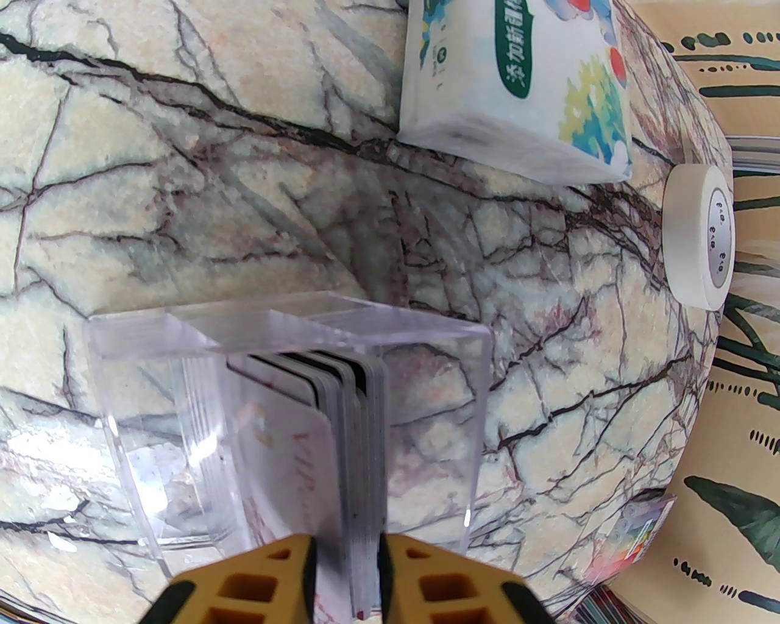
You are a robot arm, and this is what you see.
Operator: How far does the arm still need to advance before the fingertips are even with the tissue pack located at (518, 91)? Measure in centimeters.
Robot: Along the gripper's pointing direction, the tissue pack located at (518, 91) lies ahead of the fingertips by 6.3 centimeters.
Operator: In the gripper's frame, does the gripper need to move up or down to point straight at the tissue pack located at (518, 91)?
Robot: In the gripper's frame, pointing straight at the tissue pack located at (518, 91) requires the gripper to move up.
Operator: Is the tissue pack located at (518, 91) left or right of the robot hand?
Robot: To reach the tissue pack located at (518, 91), the hand has to go right.
